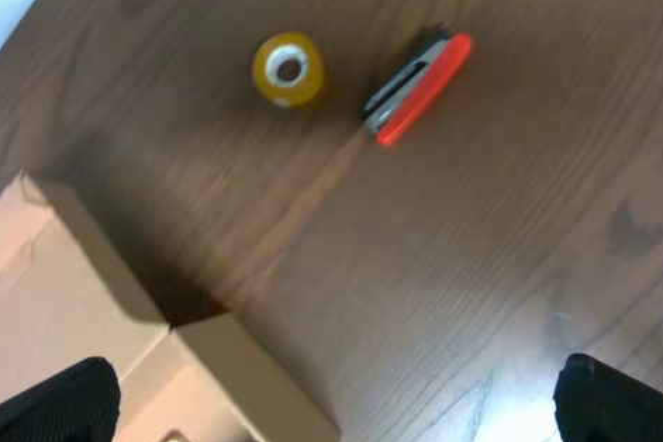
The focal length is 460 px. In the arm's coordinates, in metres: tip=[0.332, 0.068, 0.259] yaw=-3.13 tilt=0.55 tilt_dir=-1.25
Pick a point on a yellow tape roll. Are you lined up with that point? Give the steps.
Yellow tape roll: pixel (289, 78)
Where the gripper would land: (396, 303)
Offset right in the picture ≈ -0.089 m
Offset up in the picture ≈ 0.188 m
Picture right, in the arm's axes = (cos(yaw), sin(yaw)) = (cos(-3.13), sin(-3.13)) = (-1.000, -0.012)
Picture up, in the arm's axes = (-sin(yaw), cos(yaw)) = (0.012, -1.000)
Move = offset right · picture right + offset up · picture up = -0.089 · (-1.000, -0.012) + 0.188 · (0.012, -1.000) = (0.091, -0.187) m
Goal = tip + move = (0.332, 0.068) + (0.091, -0.187) = (0.423, -0.119) m
Distance to move = √(0.091² + (-0.187)²) = 0.208 m
Lined up (within 0.02 m)? 0.208 ≥ 0.02, so no
